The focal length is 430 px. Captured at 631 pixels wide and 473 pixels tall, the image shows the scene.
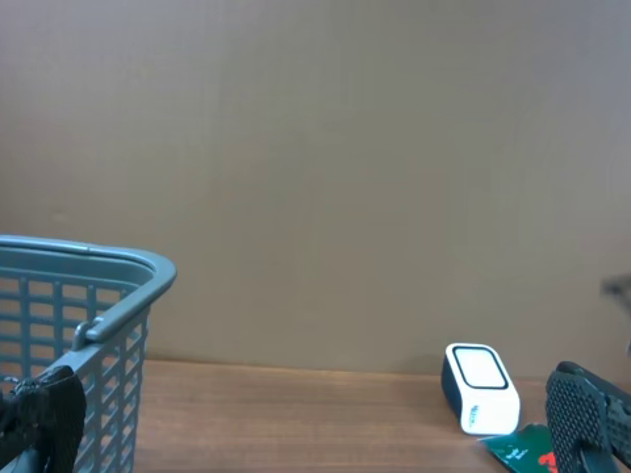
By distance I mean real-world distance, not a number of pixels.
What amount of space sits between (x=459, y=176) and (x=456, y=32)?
0.697ft

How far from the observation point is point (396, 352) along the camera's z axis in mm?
753

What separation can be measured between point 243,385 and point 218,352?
83 millimetres

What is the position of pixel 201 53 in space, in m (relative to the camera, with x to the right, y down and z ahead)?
(-0.162, -0.263, 0.614)

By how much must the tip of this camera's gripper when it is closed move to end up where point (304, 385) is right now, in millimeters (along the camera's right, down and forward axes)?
(-19, 212, 607)

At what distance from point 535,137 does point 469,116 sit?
0.372 ft

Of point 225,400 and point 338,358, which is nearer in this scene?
point 225,400

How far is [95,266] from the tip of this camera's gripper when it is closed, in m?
0.400

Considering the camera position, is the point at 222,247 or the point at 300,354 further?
the point at 300,354

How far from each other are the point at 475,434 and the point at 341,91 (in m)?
0.541

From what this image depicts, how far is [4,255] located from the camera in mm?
429

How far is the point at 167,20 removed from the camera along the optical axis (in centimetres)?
60.1

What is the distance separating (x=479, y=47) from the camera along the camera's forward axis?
62.2 centimetres

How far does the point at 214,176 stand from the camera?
0.662m

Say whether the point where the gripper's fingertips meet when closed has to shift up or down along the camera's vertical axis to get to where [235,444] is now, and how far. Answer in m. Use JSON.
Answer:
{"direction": "down", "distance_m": 0.241}

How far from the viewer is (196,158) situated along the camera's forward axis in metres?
0.653

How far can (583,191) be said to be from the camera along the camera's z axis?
685mm

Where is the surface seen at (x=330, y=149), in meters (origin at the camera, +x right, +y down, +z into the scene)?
(0.024, -0.134, 0.655)

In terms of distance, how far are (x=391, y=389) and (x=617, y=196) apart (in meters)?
0.494

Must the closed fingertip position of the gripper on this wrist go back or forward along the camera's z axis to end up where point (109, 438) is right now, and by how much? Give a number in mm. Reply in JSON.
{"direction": "forward", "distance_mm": 242}

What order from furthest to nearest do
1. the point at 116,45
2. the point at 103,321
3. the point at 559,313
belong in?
the point at 559,313 > the point at 116,45 > the point at 103,321

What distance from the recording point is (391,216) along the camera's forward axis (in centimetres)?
68.6

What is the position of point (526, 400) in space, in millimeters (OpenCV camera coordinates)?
(358, 277, 709)

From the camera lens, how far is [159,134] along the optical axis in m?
0.643

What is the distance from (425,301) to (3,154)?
2.302 ft

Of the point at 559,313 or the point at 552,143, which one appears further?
the point at 559,313

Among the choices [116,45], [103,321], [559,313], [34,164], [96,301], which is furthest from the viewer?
[559,313]
